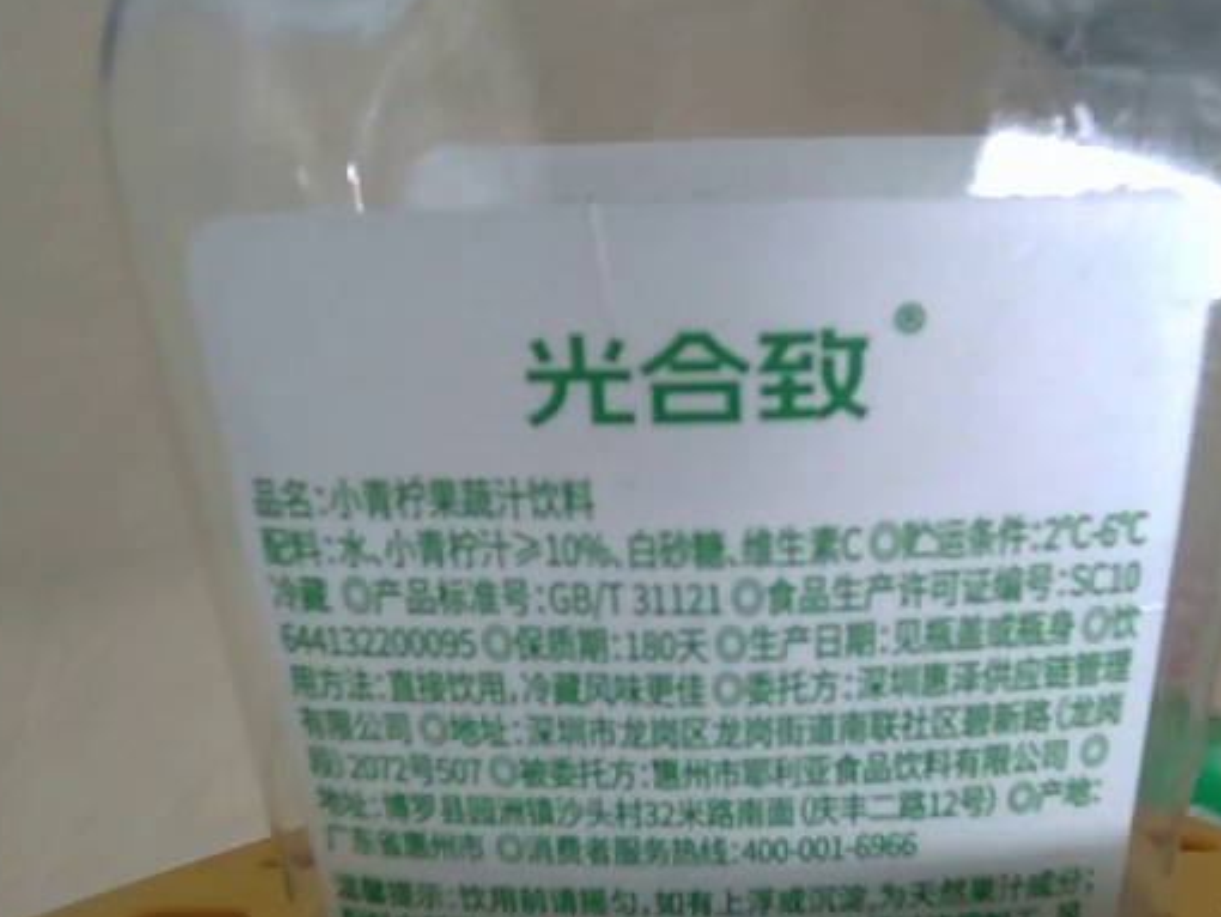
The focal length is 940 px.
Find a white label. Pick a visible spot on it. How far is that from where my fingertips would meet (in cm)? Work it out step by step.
Where the fingertips would meet: at (728, 844), depth ~ 9.4 cm
White label: at (712, 547), depth ~ 6.0 cm
Ahead = object depth - fingertip depth = 6.0 - 9.4 = -3.4 cm
Right of the fingertips ~ -0.1 cm
Down from the fingertips ~ -3.2 cm
Total distance = sqrt(ahead**2 + right**2 + down**2) = sqrt((-3.4)**2 + (-0.1)**2 + (-3.2)**2) = 4.7 cm
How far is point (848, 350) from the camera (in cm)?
5.7
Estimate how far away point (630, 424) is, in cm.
5.8
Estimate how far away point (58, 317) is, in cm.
33.4
